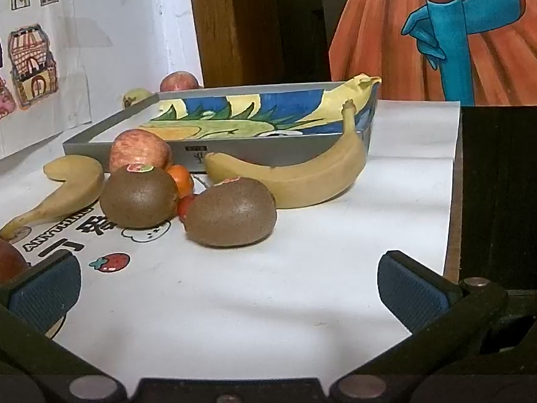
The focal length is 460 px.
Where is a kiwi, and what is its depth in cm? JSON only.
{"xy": [235, 213], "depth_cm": 32.1}
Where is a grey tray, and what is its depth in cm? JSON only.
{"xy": [293, 149], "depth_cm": 42.9}
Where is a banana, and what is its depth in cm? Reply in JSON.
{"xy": [310, 182], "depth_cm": 36.8}
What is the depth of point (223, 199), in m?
0.326
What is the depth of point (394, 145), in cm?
48.3
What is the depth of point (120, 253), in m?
0.346
